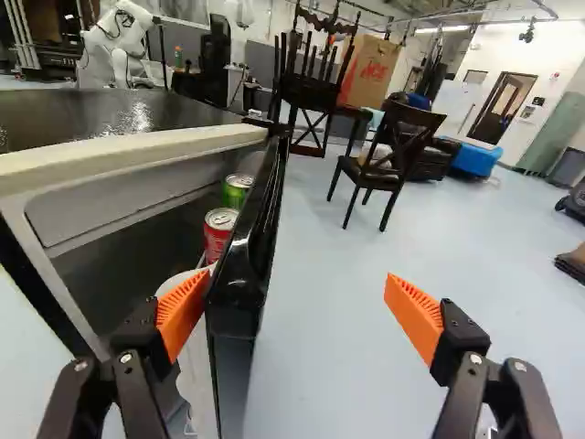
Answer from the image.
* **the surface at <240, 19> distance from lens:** 157.5 centimetres
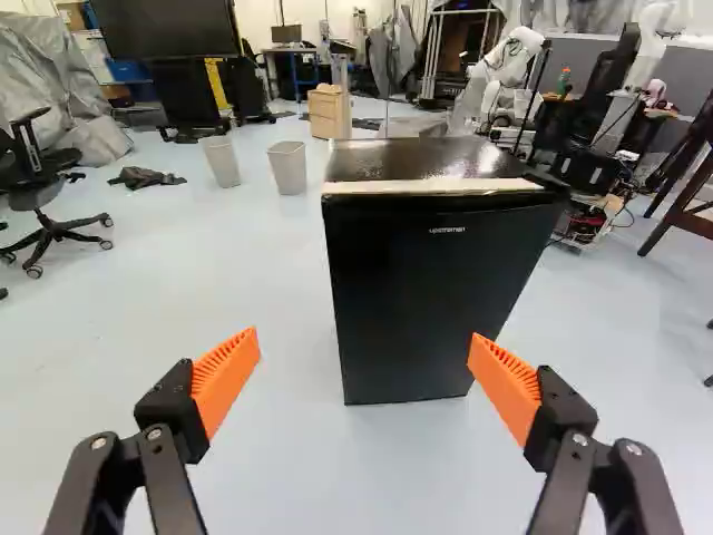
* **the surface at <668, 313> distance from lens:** 132.6 centimetres
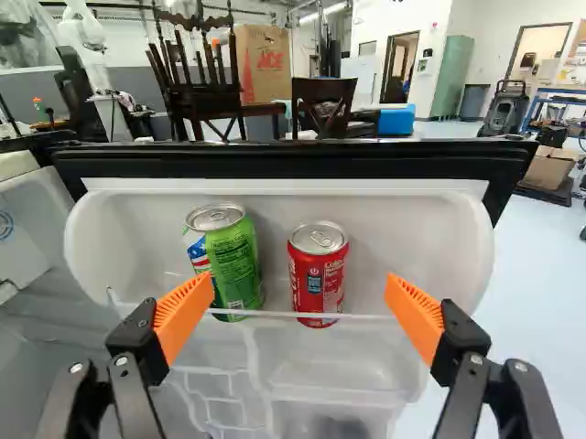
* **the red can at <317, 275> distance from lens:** 18.9 centimetres
